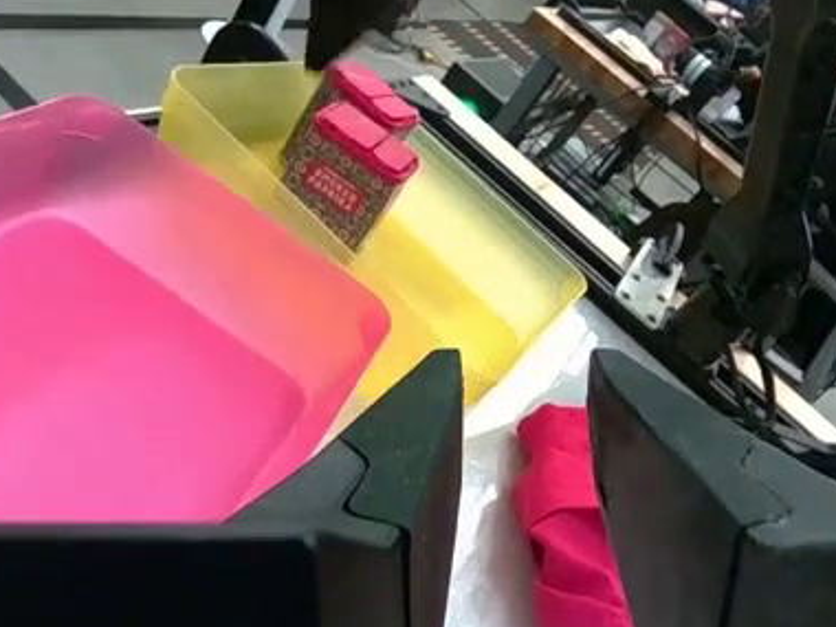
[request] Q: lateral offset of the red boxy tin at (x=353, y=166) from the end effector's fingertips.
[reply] 81 mm left.
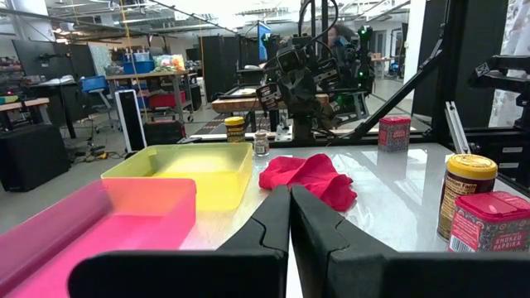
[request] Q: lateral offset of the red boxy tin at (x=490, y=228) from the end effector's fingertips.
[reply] 217 mm right.
